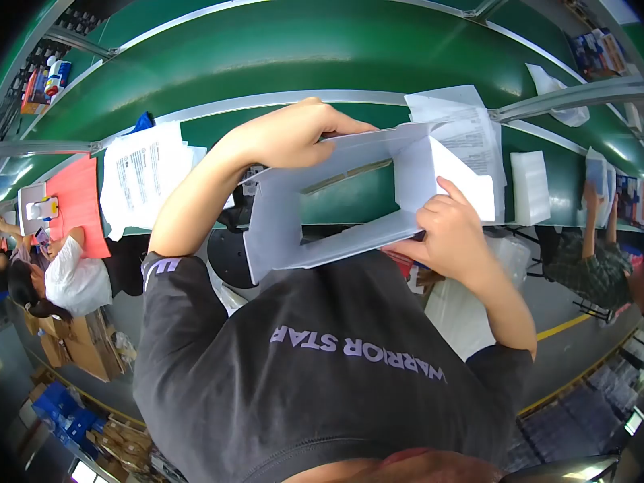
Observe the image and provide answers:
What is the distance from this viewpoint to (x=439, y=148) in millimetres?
287

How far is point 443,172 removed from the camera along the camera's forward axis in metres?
0.288

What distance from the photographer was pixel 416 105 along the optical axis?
1.985 ft

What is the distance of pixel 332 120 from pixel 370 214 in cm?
41.2

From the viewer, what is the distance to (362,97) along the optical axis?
598 millimetres

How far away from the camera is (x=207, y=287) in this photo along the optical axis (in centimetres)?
31.1

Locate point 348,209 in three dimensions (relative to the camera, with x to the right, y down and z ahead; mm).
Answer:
(70, -85, 650)

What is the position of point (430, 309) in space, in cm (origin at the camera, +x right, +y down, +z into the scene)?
(73.3, 46.1, 151.3)

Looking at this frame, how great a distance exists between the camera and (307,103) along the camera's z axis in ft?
0.680

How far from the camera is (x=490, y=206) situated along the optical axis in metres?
0.259

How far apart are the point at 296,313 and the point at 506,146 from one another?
842 mm

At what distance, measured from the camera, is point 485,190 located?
258 mm

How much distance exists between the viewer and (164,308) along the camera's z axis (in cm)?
22.5

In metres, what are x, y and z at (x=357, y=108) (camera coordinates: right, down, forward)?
(0.092, -0.368, 0.605)

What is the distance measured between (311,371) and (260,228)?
0.633ft

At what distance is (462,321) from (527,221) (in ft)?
2.548
